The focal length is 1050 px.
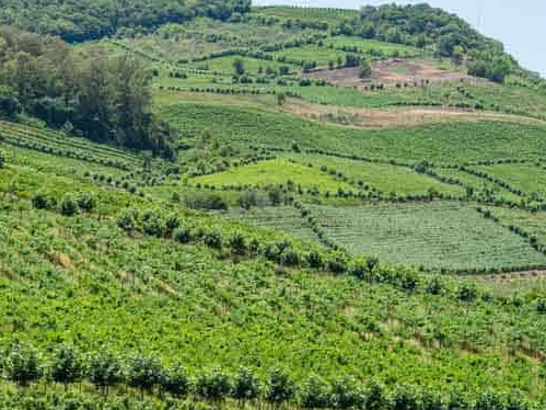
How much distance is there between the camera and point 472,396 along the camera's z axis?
228ft

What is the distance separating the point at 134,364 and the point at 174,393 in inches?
119

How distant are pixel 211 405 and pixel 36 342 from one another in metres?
13.1

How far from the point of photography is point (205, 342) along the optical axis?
2856 inches

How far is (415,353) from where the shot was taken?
262 feet

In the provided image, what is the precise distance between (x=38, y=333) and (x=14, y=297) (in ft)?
23.5

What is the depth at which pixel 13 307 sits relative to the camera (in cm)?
7278

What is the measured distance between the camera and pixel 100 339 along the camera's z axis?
68.8m

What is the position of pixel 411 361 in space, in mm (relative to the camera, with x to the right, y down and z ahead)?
(10145, 11471, 77160)

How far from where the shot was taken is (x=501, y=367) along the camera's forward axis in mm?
80261

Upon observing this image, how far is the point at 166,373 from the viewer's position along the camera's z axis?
61.8m

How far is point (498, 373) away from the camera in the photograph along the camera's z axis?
3103 inches

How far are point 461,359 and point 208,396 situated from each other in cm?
2526

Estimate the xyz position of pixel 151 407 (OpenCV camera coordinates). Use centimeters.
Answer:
(-688, 1147, 5850)

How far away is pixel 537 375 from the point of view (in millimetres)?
80064

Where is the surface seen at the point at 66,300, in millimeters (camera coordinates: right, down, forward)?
(-15357, 7106, 76562)
